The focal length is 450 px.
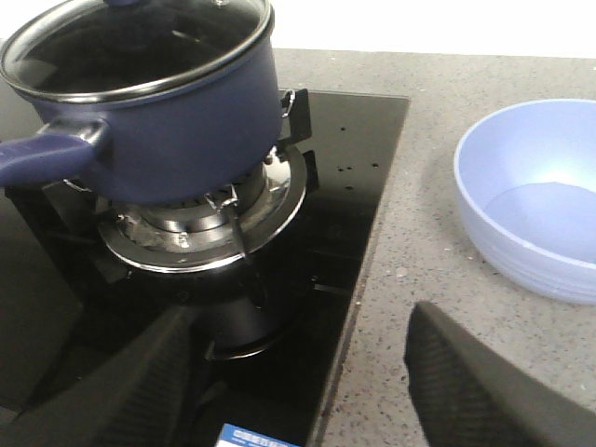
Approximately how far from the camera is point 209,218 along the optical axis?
34.4cm

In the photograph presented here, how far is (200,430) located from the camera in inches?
10.05

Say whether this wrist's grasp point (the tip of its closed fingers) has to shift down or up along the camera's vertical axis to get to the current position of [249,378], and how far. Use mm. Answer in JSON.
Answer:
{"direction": "down", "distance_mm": 67}

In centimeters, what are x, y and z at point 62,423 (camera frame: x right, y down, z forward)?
(-3.5, 3.1, 6.7)

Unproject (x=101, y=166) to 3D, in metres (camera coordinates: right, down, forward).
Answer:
(-0.118, -0.028, 0.272)

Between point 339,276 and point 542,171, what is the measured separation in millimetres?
167

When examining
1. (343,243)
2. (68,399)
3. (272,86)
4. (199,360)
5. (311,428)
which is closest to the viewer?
(68,399)

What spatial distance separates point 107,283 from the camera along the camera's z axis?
33.8cm

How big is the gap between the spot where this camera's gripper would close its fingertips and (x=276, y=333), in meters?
0.18

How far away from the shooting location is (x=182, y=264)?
1.094 ft

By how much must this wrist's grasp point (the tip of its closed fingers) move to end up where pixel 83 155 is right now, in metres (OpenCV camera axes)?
(-0.113, -0.062, 0.118)

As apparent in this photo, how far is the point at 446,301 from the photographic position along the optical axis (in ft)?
0.99

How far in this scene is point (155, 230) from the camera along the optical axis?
0.35 metres

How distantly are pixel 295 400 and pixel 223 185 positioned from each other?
13.9 centimetres

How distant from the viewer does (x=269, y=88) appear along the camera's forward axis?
300 mm

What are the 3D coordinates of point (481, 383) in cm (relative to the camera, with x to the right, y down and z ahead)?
(3.0, 2.8, 7.7)

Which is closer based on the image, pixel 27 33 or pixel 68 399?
pixel 68 399

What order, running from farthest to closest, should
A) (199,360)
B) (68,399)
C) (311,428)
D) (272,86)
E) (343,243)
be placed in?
(343,243)
(272,86)
(199,360)
(311,428)
(68,399)

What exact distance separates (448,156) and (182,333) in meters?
0.34

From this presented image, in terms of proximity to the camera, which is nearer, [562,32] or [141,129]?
[141,129]

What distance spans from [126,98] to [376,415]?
0.22 metres

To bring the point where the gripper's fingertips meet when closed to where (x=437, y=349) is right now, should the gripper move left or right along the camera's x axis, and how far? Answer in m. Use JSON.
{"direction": "right", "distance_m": 0.027}

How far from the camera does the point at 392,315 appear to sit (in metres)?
0.30

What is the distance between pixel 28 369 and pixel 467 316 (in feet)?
0.93

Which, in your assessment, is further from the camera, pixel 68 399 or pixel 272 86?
pixel 272 86

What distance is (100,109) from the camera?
0.24 m

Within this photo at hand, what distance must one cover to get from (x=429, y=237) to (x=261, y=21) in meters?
0.19
